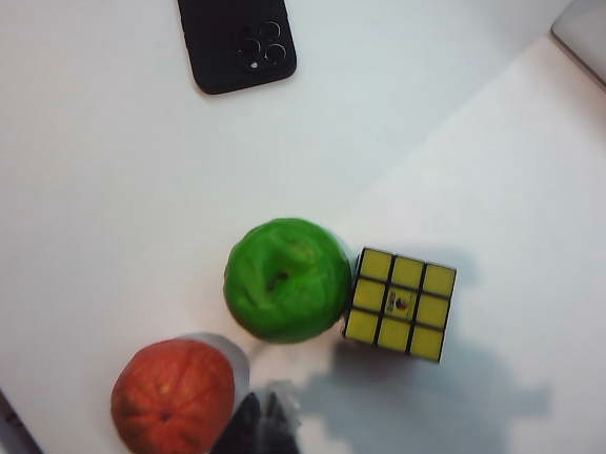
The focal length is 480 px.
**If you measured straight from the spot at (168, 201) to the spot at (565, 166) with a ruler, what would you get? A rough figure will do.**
Around 29 centimeters

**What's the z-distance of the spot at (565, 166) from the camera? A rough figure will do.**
Around 35 centimeters

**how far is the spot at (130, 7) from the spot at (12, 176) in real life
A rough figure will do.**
Around 16 centimeters

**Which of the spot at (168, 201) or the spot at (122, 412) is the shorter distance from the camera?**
The spot at (122, 412)

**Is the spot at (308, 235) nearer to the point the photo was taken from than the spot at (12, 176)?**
Yes

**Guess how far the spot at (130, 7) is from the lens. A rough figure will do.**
Around 38 centimeters

